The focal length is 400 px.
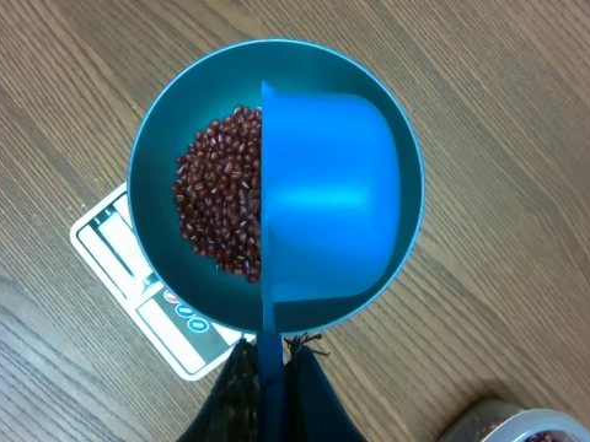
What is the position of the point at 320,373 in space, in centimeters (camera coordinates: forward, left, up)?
(7.5, -0.5, -2.9)

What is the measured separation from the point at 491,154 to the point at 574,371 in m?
0.203

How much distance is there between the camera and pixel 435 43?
0.338 meters

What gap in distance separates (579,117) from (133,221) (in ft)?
1.226

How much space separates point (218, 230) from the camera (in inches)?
10.34

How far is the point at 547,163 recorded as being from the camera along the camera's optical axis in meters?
0.348

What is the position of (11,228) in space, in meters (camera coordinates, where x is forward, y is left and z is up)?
(0.305, 0.223, -0.006)

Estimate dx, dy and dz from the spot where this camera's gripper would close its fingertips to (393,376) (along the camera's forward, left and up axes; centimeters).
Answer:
(24.0, -8.5, -9.6)

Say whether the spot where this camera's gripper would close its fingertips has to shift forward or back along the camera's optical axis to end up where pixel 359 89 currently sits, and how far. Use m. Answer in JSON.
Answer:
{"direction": "forward", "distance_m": 0.143}

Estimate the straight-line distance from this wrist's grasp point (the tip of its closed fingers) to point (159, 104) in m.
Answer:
0.174

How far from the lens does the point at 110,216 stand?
11.66 inches

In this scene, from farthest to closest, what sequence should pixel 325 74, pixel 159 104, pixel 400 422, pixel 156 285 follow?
pixel 400 422 → pixel 156 285 → pixel 325 74 → pixel 159 104

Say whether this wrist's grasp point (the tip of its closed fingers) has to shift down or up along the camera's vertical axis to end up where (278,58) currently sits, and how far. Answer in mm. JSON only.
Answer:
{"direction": "up", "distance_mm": 131}

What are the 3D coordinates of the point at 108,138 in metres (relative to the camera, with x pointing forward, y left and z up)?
(0.312, 0.149, 0.066)

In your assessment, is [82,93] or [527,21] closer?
[82,93]

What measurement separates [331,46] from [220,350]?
26.0 cm

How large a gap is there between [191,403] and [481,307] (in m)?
0.254

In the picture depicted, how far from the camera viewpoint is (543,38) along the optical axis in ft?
1.139

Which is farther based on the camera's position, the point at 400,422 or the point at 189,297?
the point at 400,422

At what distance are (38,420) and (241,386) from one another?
33.3 cm

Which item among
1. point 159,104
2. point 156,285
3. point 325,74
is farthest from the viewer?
point 156,285

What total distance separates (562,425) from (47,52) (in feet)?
1.531

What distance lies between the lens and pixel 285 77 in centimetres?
25.6

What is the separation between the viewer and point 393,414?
0.335 metres

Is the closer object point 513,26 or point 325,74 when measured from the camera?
point 325,74

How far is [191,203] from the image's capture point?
0.260 m

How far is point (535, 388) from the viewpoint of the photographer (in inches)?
13.66
